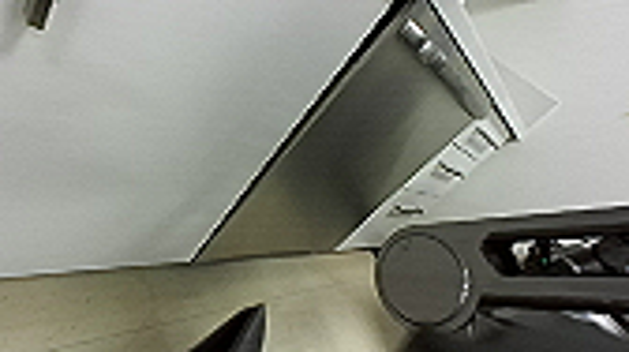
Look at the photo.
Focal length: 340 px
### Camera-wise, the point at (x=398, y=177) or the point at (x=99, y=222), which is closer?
The point at (x=99, y=222).

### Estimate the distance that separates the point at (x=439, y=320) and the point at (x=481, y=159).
128.2 cm.

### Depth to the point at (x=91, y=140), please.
48.1 cm.

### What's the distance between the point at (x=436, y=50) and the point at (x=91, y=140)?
59.5 cm.

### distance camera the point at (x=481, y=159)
149.6 cm.

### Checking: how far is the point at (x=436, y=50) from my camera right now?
63.3 cm.

